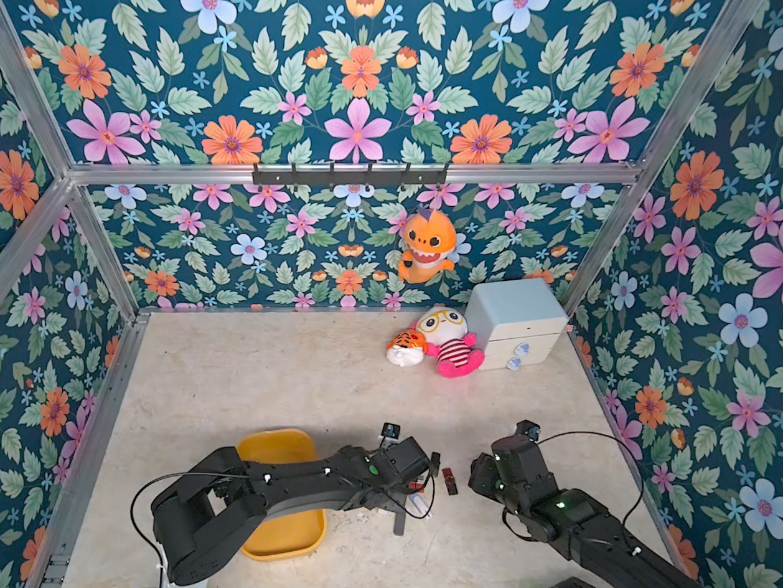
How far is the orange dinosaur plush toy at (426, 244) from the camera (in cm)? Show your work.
Real size: about 17.3 cm
Edge pixels: (426, 206), (426, 281)
Size in the image = 281 - 206 = 75 px
Focal length: about 460 px
Distance = focal length * real size / size in the image = 460 * 17.3 / 75 = 106.1 cm
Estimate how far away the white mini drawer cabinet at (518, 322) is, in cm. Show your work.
Real size: about 21.1 cm
Edge pixels: (505, 280), (531, 365)
Size in the image = sqrt((531 - 505)^2 + (365 - 280)^2) = 89 px
Distance = focal length * real size / size in the image = 460 * 21.1 / 89 = 109.1 cm
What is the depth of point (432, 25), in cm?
76.0
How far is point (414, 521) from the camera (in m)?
0.88
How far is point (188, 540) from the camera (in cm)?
47.1
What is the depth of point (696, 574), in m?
0.85
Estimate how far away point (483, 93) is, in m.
0.84
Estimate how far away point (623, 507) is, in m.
0.59
